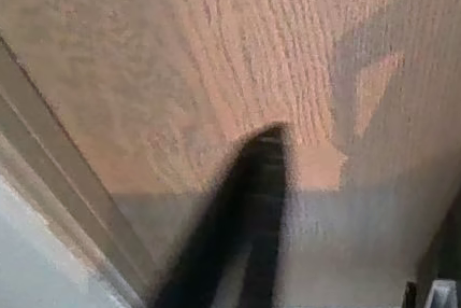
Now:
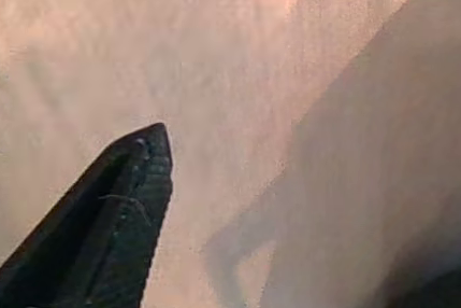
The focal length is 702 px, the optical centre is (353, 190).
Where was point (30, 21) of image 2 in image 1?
out of view
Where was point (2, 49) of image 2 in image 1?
out of view
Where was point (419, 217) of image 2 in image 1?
out of view
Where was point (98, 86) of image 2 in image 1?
out of view
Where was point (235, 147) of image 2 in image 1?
out of view
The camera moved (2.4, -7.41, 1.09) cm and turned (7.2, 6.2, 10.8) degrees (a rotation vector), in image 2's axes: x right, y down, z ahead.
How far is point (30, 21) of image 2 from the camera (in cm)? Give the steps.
Match in image 1: out of view, so can't triangulate
Depth ≈ 32.1 cm
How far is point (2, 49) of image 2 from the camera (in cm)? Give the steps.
Match in image 1: out of view, so can't triangulate
Depth ≈ 32.9 cm
